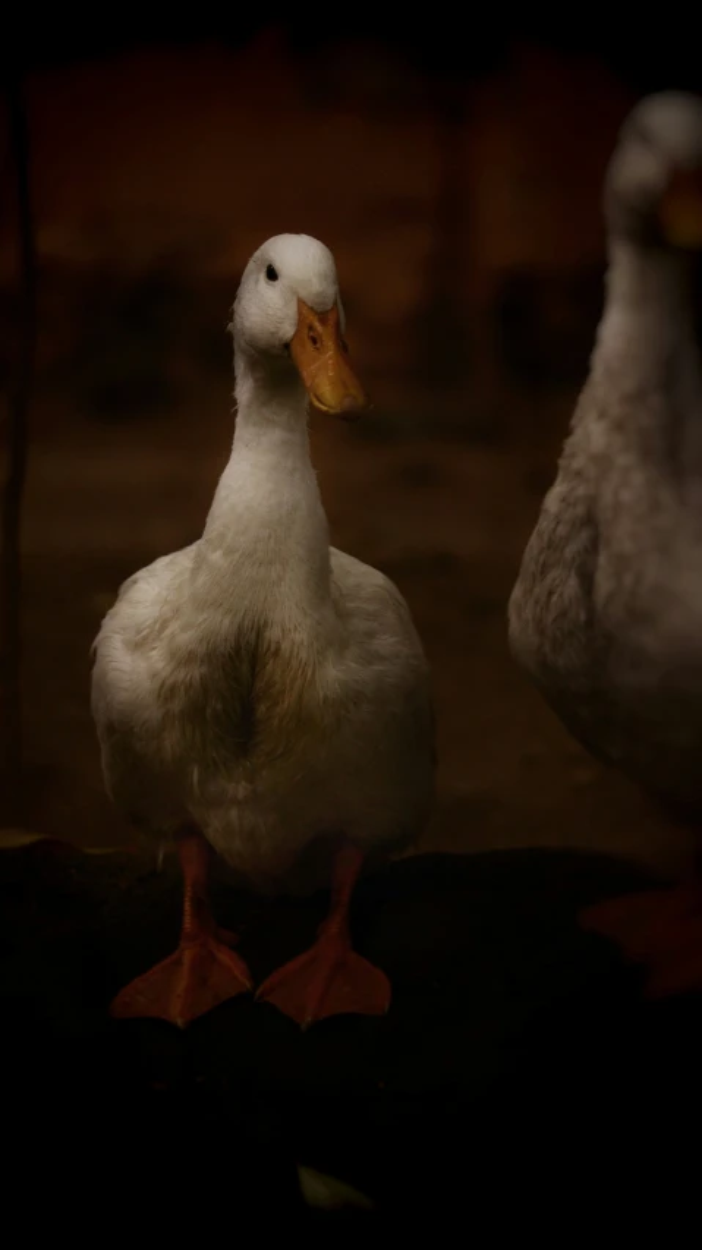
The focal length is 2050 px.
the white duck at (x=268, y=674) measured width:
194 mm
